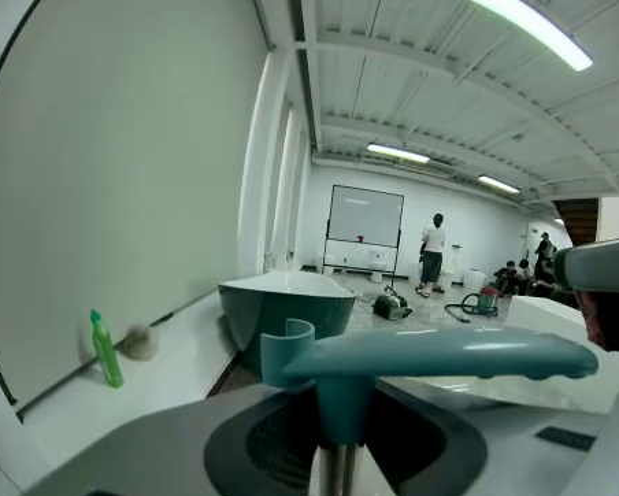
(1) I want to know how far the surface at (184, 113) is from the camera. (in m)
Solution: 0.86
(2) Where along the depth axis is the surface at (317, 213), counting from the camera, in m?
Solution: 4.82
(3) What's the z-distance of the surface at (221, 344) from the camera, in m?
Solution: 1.09
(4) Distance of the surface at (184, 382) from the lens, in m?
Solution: 0.72
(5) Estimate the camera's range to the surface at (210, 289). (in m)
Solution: 1.35
